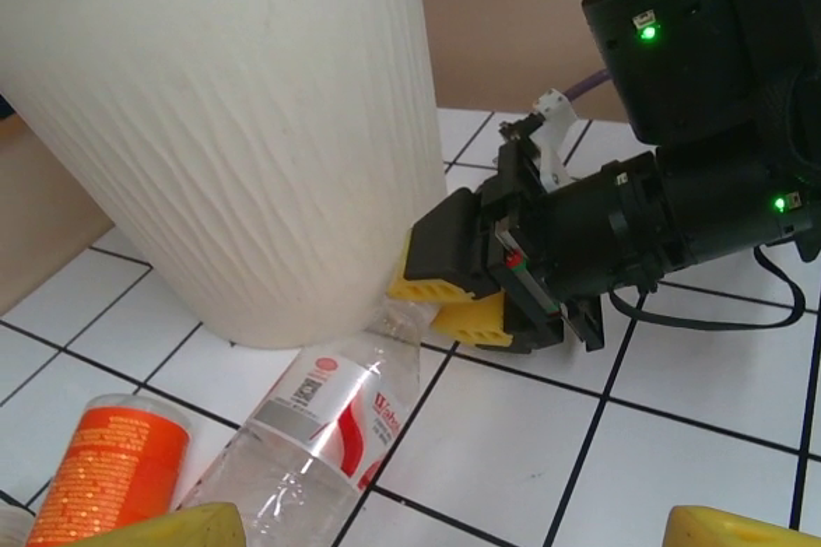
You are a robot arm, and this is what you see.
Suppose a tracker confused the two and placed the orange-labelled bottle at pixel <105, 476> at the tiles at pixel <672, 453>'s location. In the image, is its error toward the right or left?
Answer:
right
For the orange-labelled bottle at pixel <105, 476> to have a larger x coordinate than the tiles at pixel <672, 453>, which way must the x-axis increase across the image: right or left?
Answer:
left
